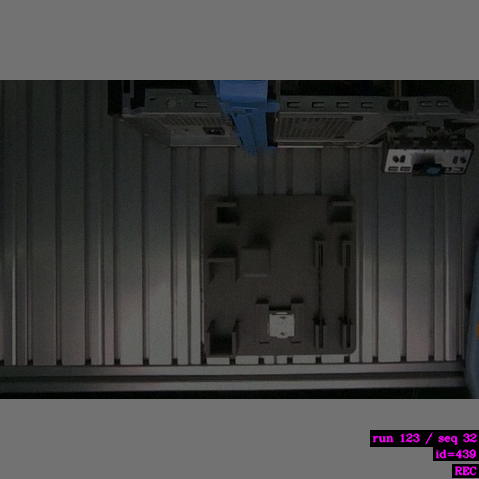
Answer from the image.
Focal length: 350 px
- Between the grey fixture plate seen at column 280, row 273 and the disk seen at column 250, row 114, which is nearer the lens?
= disk
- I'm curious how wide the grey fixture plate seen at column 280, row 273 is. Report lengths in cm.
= 20
